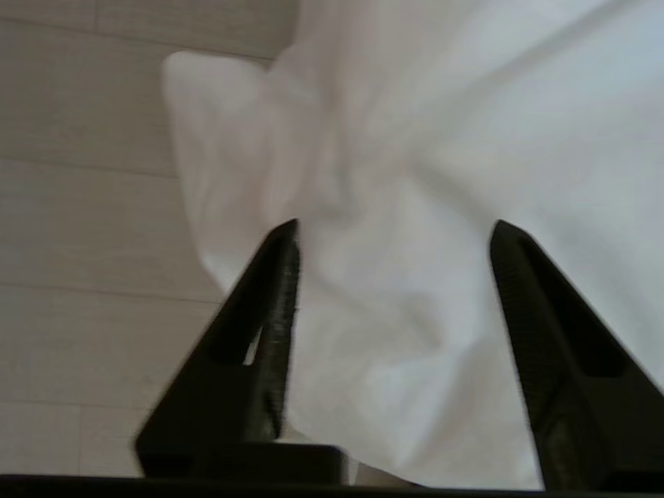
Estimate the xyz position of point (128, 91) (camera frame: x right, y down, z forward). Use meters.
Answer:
(-0.304, -0.237, 0.693)

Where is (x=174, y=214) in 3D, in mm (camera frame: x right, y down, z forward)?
(-245, -54, 725)

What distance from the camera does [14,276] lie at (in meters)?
0.734

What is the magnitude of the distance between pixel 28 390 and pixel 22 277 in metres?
0.211

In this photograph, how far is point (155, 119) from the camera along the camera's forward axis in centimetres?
70.3

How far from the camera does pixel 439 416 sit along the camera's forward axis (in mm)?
186

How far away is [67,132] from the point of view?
2.265ft

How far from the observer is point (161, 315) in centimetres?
76.9

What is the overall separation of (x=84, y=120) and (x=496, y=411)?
0.719 metres

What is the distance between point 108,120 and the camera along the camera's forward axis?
0.693 m

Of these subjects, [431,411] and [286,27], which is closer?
[431,411]

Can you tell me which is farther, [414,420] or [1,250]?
[1,250]

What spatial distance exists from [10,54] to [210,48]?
28.0 cm

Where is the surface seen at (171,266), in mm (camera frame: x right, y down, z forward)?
(-258, 29, 745)

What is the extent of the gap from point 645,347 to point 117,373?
2.718 feet

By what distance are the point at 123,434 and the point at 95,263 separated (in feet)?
1.075

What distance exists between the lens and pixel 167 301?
765mm

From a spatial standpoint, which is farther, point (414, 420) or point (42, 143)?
point (42, 143)

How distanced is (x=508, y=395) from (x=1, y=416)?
3.065 ft

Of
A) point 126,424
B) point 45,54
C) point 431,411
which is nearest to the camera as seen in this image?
point 431,411

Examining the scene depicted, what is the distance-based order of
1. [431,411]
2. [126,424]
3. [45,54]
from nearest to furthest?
[431,411]
[45,54]
[126,424]

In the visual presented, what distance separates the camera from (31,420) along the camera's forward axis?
0.814 metres

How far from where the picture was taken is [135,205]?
0.716m
